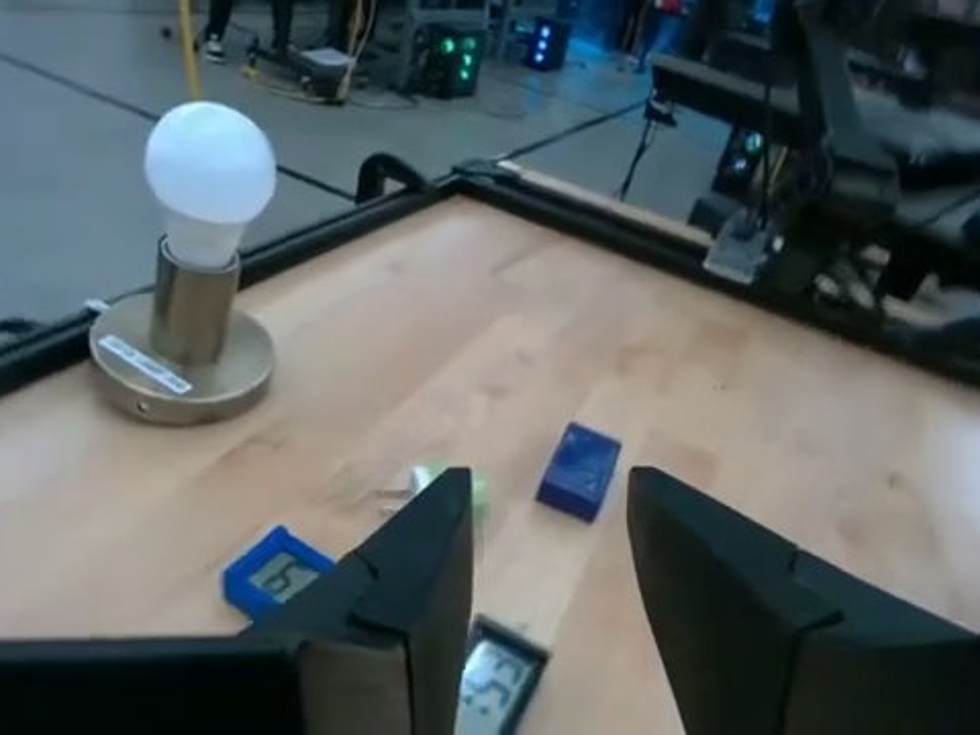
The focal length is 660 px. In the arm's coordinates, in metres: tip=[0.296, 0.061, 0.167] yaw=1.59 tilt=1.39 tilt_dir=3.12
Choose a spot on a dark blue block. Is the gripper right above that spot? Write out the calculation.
Dark blue block: pixel (578, 470)
Spot straight below the gripper: below the image
Offset right in the image ≈ 0.075 m
Offset up in the image ≈ 0.206 m
Image right, in the arm's axes = (cos(yaw), sin(yaw)) = (cos(1.59), sin(1.59)) = (-0.019, 1.000)
Image up, in the arm's axes = (-sin(yaw), cos(yaw)) = (-1.000, -0.019)
Move = offset right × image right + offset up × image up = 0.075 × (-0.019, 1.000) + 0.206 × (-1.000, -0.019) = (-0.207, 0.071) m
Target = tip + move = (0.296, 0.061) + (-0.207, 0.071) = (0.089, 0.132) m
Length of the move = √((-0.207)² + 0.071²) = 0.219 m
Lined up (within 0.02 m)? 0.219 ≥ 0.02, so no
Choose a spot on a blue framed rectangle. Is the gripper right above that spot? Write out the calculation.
Blue framed rectangle: pixel (274, 570)
Spot straight below the gripper: below the image
Offset right in the image ≈ -0.067 m
Offset up in the image ≈ 0.113 m
Image right, in the arm's axes = (cos(yaw), sin(yaw)) = (cos(1.59), sin(1.59)) = (-0.019, 1.000)
Image up, in the arm's axes = (-sin(yaw), cos(yaw)) = (-1.000, -0.019)
Move = offset right × image right + offset up × image up = -0.067 × (-0.019, 1.000) + 0.113 × (-1.000, -0.019) = (-0.112, -0.069) m
Target = tip + move = (0.296, 0.061) + (-0.112, -0.069) = (0.184, -0.008) m
Length of the move = √((-0.112)² + (-0.069)²) = 0.132 m
Lined up (within 0.02 m)? 0.132 ≥ 0.02, so no
